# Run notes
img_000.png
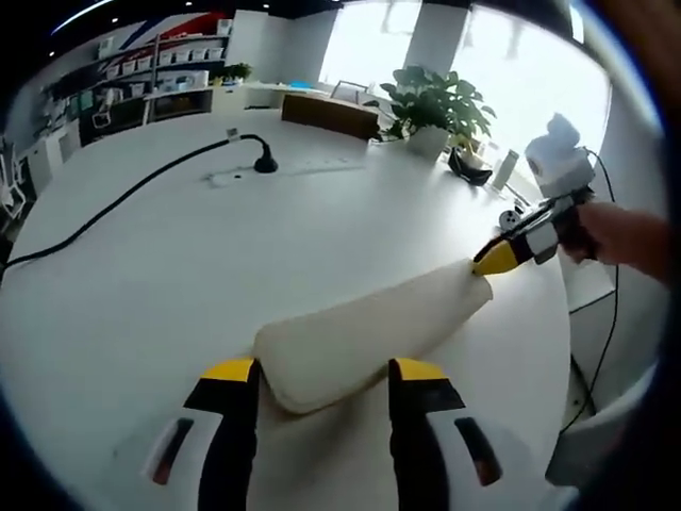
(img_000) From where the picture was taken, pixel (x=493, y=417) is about 12.6 cm away.
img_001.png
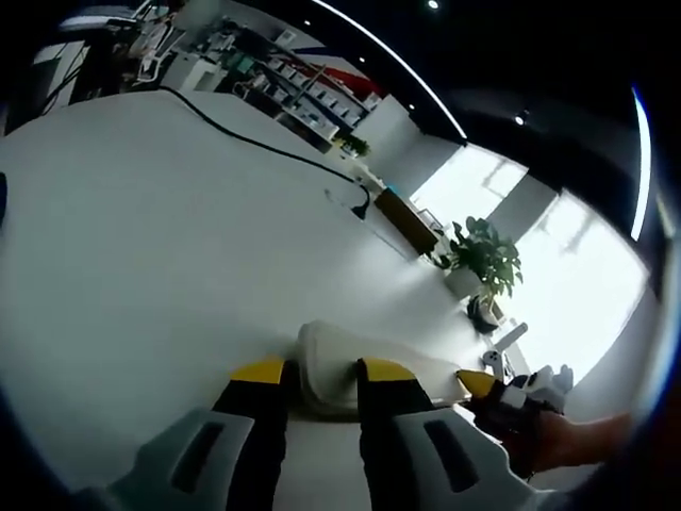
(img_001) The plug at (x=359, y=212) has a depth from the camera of 50.4 cm.
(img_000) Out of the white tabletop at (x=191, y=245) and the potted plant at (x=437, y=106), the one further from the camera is the potted plant.
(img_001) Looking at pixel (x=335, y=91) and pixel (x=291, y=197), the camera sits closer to pixel (x=291, y=197).
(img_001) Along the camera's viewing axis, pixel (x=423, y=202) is 395.0 cm out.
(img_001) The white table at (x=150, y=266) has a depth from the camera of 10.0 cm.
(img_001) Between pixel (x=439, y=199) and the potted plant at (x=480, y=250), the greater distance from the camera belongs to pixel (x=439, y=199).
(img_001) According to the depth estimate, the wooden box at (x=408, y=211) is 85.0 cm from the camera.
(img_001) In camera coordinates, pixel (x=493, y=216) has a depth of 244.1 cm.
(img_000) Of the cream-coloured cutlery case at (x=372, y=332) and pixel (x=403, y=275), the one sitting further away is pixel (x=403, y=275).
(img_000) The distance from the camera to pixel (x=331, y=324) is 12.0 cm.
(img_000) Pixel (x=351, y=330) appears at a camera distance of 12.1 cm.
